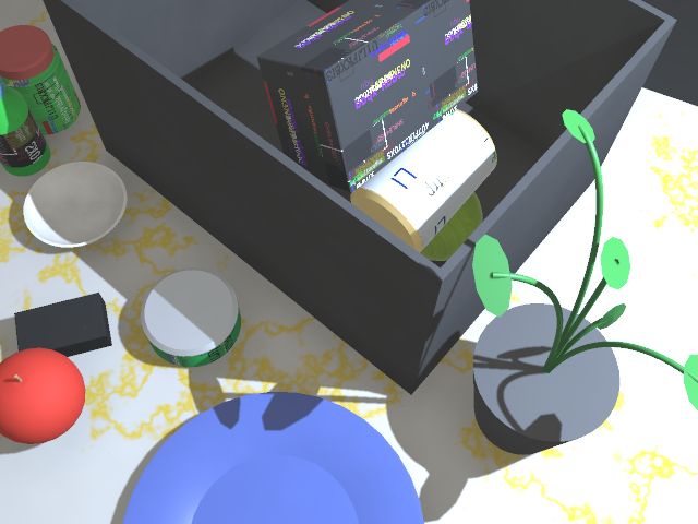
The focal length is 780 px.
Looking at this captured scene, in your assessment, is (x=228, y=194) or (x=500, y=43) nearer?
(x=228, y=194)

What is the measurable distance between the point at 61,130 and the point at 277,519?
0.453 m

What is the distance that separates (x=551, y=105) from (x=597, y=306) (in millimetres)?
197

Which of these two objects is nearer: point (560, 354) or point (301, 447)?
point (560, 354)

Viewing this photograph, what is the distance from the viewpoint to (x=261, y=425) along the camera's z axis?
2.169 ft

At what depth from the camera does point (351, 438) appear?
655 mm

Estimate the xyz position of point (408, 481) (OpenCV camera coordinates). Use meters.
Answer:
(0.048, 0.178, 0.636)

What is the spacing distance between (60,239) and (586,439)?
1.684 ft

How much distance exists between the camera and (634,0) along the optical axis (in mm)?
616

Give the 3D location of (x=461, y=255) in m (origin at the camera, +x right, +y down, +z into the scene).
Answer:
(0.072, -0.004, 0.504)

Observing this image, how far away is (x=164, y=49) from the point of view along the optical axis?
773 mm

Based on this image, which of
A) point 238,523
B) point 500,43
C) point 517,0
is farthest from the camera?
point 500,43

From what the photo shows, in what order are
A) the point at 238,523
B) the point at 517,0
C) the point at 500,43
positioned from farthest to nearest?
the point at 500,43 > the point at 517,0 > the point at 238,523

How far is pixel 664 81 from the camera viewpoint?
1.790 meters

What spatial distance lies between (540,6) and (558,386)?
32.8 cm

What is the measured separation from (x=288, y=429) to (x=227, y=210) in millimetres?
194

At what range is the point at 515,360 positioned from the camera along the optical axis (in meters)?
0.598

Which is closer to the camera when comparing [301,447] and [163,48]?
[301,447]

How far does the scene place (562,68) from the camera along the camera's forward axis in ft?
2.339

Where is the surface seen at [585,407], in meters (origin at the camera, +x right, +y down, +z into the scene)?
(0.175, 0.108, 0.582)

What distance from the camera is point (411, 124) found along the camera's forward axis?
599 mm

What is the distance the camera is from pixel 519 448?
2.061ft

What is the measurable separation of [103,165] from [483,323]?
39.8 centimetres
